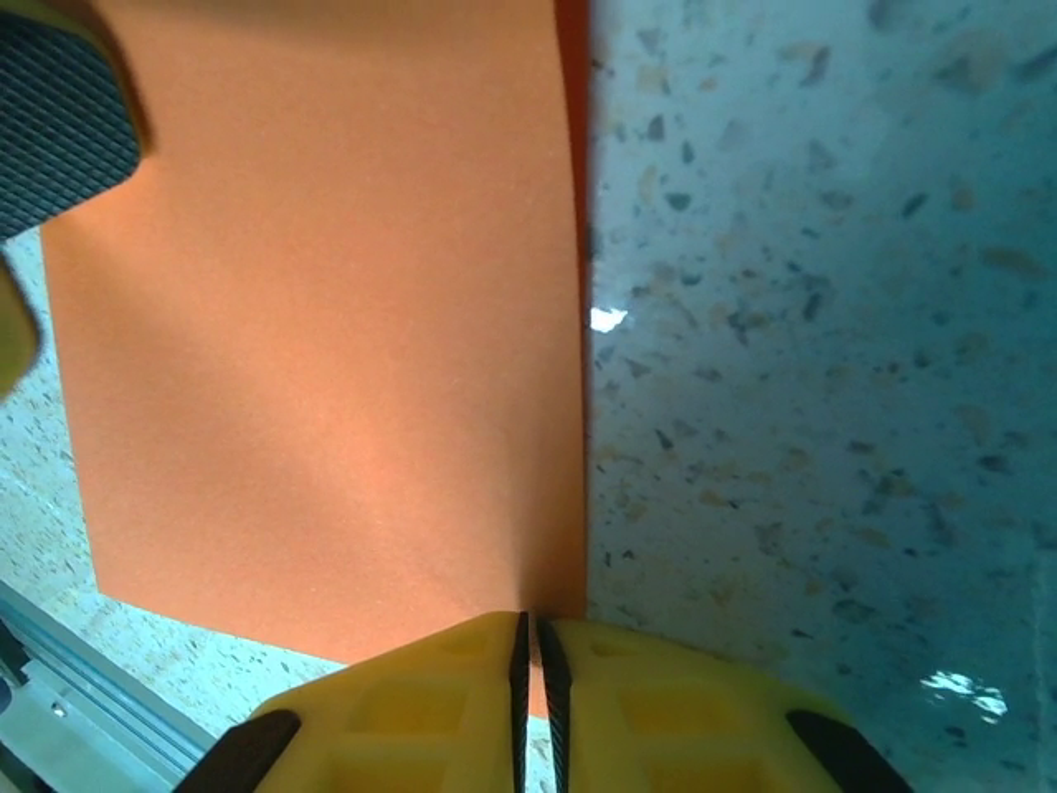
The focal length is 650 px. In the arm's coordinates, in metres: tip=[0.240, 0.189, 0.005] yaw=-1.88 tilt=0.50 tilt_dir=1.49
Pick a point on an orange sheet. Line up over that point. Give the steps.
Orange sheet: at (317, 314)
Going straight down, the gripper lands at: (540, 643)
Error right in the picture ~ -0.031 m
Error up in the picture ~ 0.046 m
Picture right, in the arm's axes = (cos(yaw), sin(yaw)) = (cos(-1.88), sin(-1.88)) = (-0.304, -0.953)
Picture up, in the arm's axes = (-sin(yaw), cos(yaw)) = (0.953, -0.304)
Move = error right * picture right + error up * picture up = -0.031 * (-0.304, -0.953) + 0.046 * (0.953, -0.304) = (0.053, 0.016) m
Goal = tip + move = (0.240, 0.189) + (0.053, 0.016) = (0.293, 0.205) m
Distance to move = sqrt(0.053**2 + 0.016**2) = 0.055 m
Lined up already (within 0.02 m)? 0.055 >= 0.02, so no
